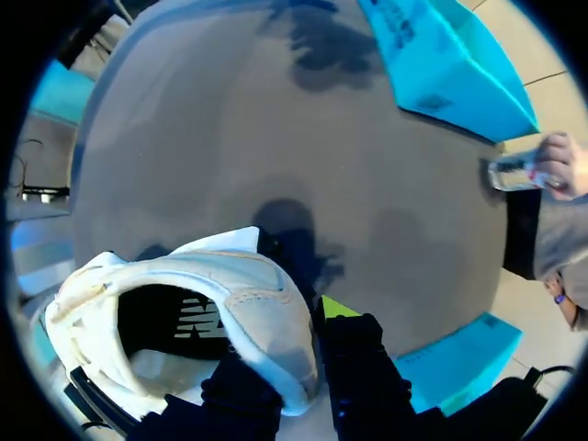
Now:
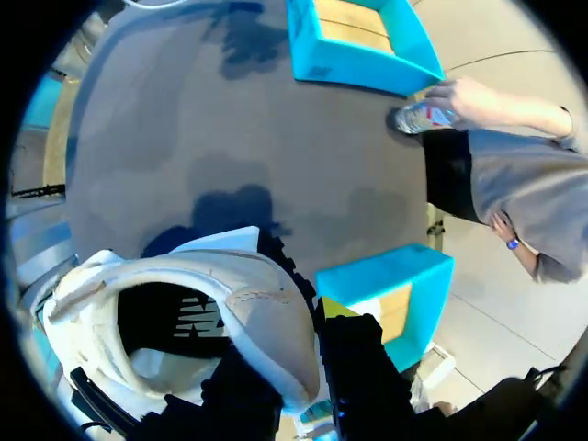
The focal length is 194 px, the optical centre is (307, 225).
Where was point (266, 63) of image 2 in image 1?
[355, 77]
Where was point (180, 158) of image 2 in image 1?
[220, 210]
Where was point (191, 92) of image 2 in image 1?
[241, 101]
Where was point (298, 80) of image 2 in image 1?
[399, 107]
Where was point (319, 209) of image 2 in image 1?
[414, 293]
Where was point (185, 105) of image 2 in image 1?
[230, 120]
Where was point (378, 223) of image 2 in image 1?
[462, 300]
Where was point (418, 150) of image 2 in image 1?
[503, 208]
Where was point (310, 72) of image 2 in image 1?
[423, 101]
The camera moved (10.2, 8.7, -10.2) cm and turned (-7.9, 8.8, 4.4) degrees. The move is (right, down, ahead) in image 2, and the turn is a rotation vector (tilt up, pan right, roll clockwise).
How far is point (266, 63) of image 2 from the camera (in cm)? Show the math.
Same point in image 1: (355, 77)
Lens distortion: too large to triangulate
Estimated depth ≈ 28.1 cm
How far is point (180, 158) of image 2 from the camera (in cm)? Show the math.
Same point in image 1: (220, 210)
Lens distortion: too large to triangulate
Estimated depth ≈ 28.3 cm
